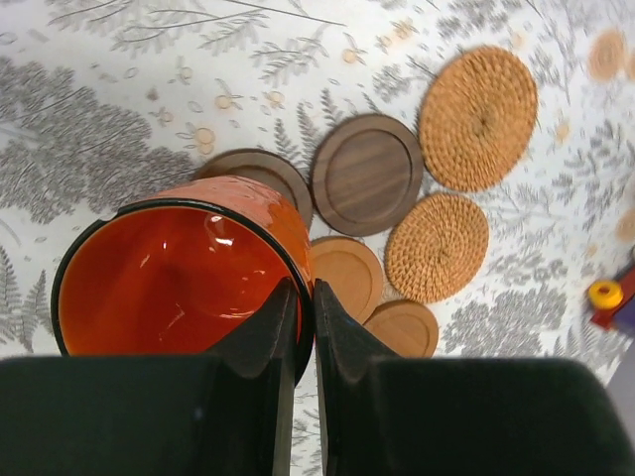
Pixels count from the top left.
- I want the one farther from the camera, the surface at (347, 262) or the surface at (94, 353).
[A] the surface at (347, 262) [B] the surface at (94, 353)
- A
- I want the one farther from the camera, the surface at (594, 163) or the surface at (182, 116).
[A] the surface at (594, 163) [B] the surface at (182, 116)
- A
- What's the distance to the surface at (29, 233) from the camera position?
[A] 9.2 in [B] 15.8 in [C] 27.3 in
- A
